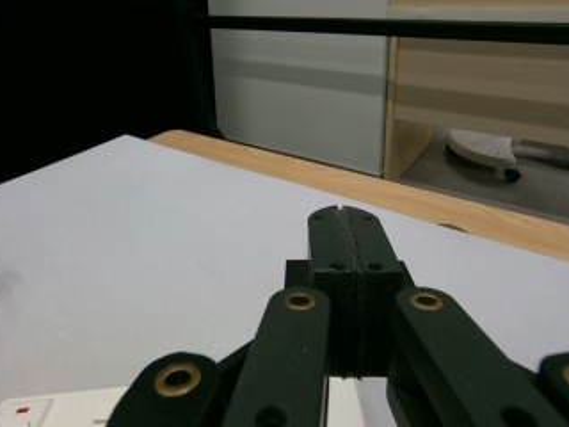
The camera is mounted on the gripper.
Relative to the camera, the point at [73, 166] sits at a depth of 58.8 centimeters.
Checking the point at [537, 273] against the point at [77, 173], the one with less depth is the point at [537, 273].
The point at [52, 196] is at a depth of 51.3 centimeters.
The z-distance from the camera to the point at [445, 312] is 6.8 centimeters.
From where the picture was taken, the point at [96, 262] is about 38.7 centimeters away.
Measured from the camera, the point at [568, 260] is 35.0 centimeters away.
